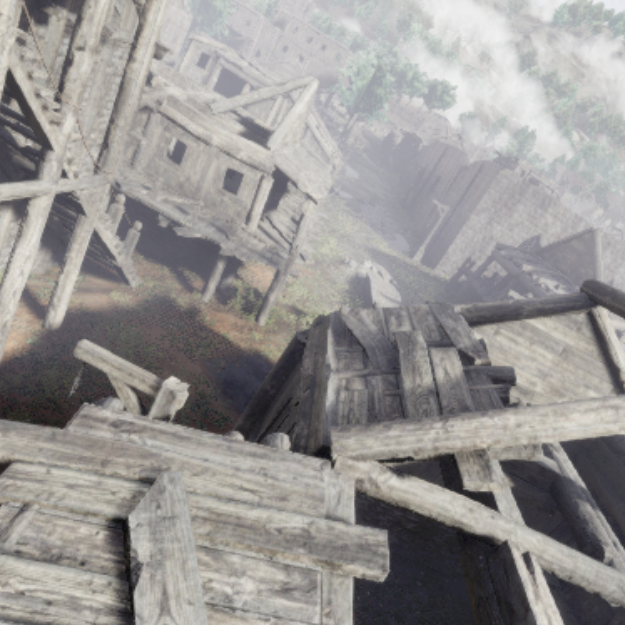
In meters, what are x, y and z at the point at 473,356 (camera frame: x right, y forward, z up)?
(2.47, 7.93, -0.68)

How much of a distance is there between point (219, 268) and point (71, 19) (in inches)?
360

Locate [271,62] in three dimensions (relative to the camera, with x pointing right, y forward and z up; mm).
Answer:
(-4381, 62716, 28426)

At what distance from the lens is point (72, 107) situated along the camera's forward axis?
35.2 ft

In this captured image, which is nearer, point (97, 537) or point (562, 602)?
point (97, 537)

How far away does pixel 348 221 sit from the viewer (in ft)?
135

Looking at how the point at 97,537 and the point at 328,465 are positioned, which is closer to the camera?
the point at 97,537

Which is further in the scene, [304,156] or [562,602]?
[304,156]

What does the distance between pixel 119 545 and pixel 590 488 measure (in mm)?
9883

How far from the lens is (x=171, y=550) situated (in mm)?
4154

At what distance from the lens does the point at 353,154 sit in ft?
233

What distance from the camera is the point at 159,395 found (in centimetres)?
730

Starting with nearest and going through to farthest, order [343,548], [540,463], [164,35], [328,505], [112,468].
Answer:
[343,548] < [112,468] < [328,505] < [540,463] < [164,35]

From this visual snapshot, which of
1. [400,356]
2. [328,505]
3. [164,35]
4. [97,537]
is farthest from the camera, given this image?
[164,35]

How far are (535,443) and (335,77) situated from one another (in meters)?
78.1

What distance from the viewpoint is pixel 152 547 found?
412 centimetres

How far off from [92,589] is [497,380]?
19.3ft

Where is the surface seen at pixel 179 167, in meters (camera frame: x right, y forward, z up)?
(-5.05, 21.42, 5.57)

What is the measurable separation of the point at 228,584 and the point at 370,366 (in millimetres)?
4509

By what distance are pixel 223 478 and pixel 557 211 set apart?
4027cm

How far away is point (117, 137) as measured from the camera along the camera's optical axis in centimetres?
1312

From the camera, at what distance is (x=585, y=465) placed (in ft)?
35.9

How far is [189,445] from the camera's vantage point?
5533 millimetres
